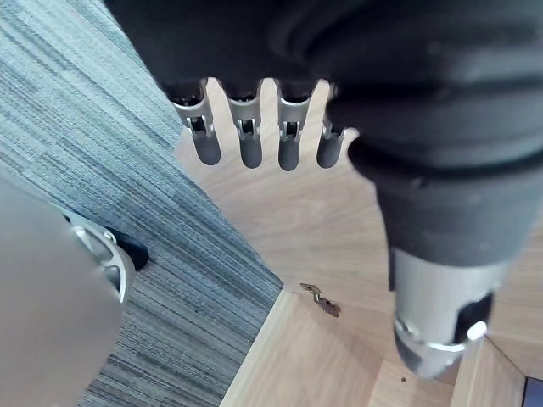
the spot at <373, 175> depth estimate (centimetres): 5.2
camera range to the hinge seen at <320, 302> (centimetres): 54.8
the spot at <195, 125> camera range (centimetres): 13.5
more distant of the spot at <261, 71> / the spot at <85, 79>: spot at <85, 79>
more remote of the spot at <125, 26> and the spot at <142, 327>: spot at <142, 327>
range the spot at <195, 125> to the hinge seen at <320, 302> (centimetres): 49.5
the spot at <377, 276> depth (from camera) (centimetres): 35.9
